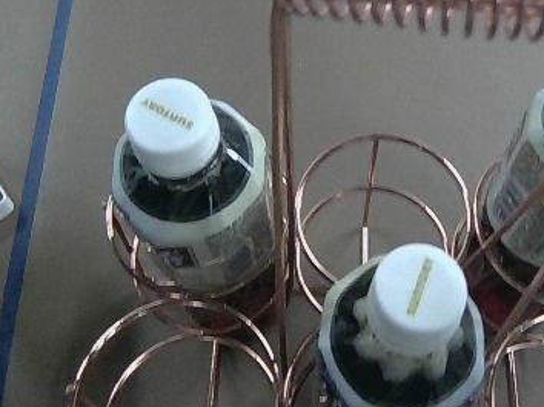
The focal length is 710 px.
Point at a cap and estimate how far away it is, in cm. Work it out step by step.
Location: (169, 119)
Edge pixels: (150, 83), (194, 171)
Span in the image = sqrt((194 - 150)**2 + (171 - 83)**2) = 98 px
Actual span ~ 3.4 cm
Distance from the camera = focal length * actual span / span in the image = 710 * 3.4 / 98 = 24.6 cm
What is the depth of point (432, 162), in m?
0.492
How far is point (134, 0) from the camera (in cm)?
54.1
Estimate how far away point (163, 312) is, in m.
0.425
